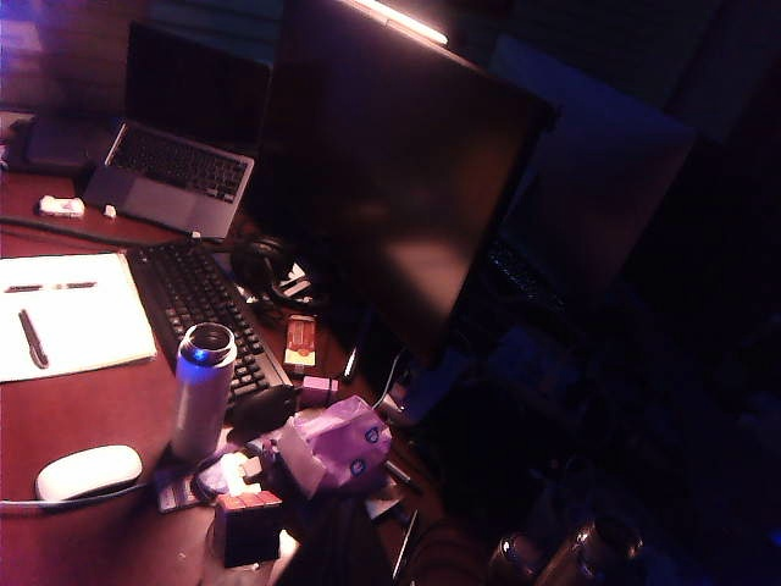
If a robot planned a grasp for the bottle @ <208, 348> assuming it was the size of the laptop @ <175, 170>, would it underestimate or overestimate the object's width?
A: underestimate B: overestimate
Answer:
B: overestimate
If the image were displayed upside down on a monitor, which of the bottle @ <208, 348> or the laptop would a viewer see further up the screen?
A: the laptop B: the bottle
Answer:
B: the bottle
